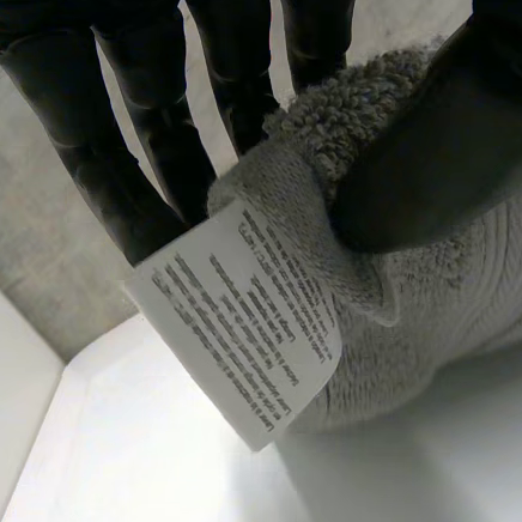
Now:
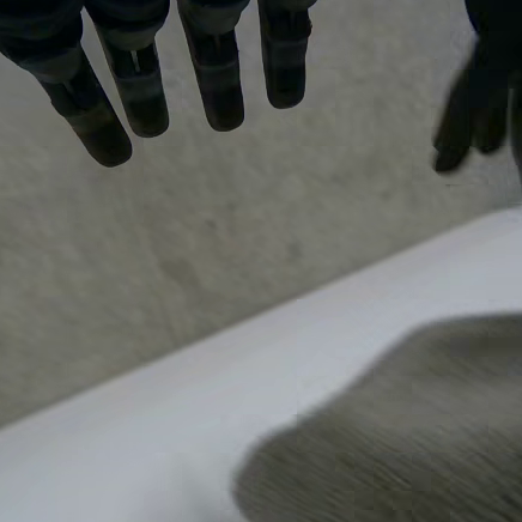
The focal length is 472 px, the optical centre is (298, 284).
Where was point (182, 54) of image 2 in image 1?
out of view
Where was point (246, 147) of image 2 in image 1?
out of view
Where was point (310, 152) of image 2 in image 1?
out of view
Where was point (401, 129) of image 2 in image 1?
out of view
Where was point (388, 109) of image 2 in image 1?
out of view
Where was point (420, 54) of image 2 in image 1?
out of view
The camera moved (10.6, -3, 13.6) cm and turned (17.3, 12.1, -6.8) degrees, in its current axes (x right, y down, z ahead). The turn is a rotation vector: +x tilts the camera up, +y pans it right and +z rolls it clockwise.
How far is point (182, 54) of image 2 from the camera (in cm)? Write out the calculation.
In image 1: out of view, so can't triangulate
Depth: about 65.0 cm
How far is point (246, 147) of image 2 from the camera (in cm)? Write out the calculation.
In image 1: out of view, so can't triangulate
Depth: about 69.9 cm
